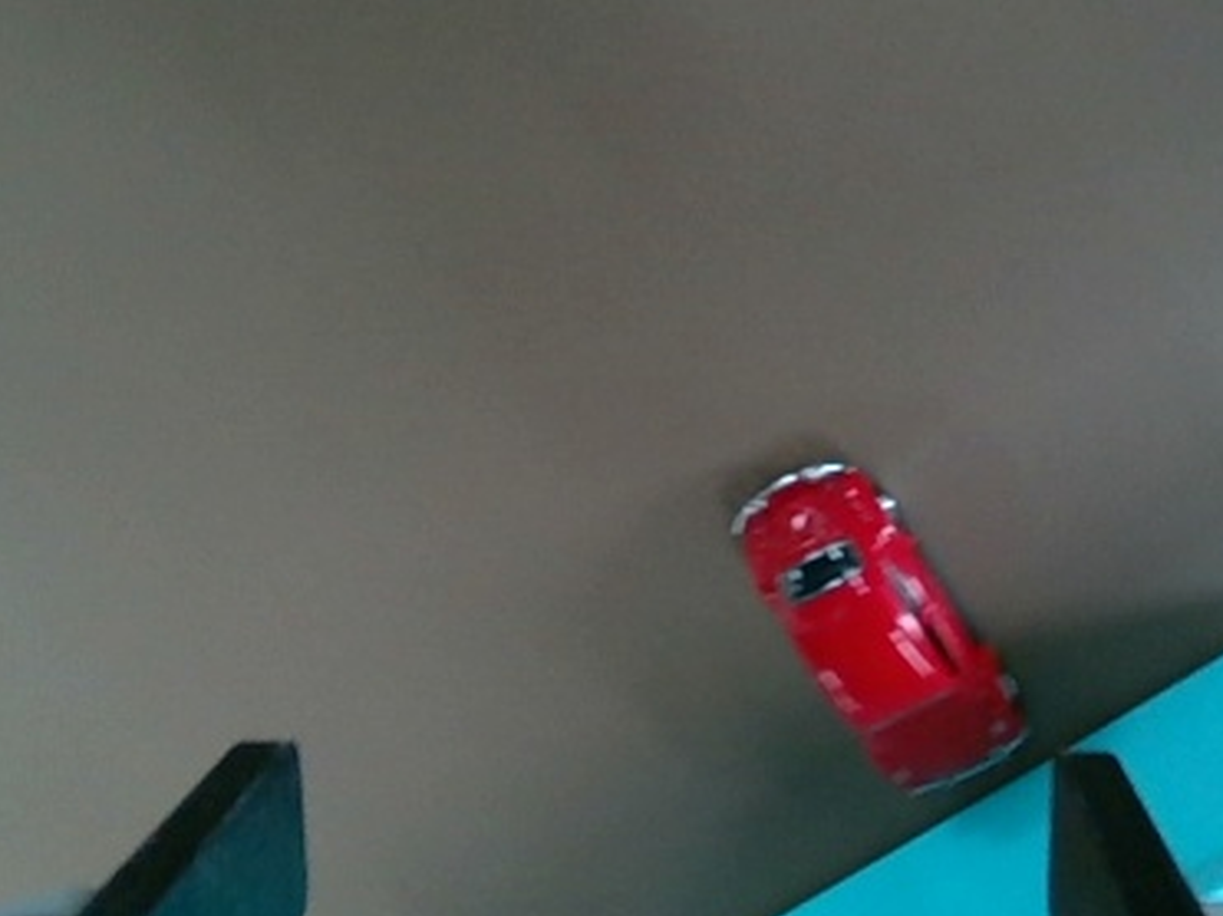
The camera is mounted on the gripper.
The red beetle toy has a width of five centimetres.
A ruler laid along the red beetle toy would read about eleven centimetres.
The range from the camera to the red beetle toy is thirty-seven centimetres.
